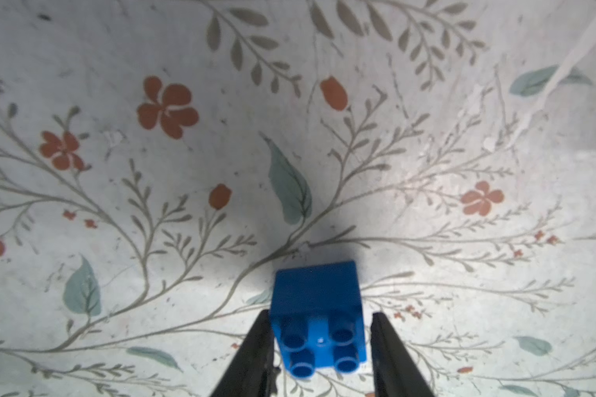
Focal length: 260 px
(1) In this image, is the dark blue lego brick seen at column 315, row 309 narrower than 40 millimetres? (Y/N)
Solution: Y
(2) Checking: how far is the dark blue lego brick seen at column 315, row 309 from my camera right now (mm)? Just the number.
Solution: 86
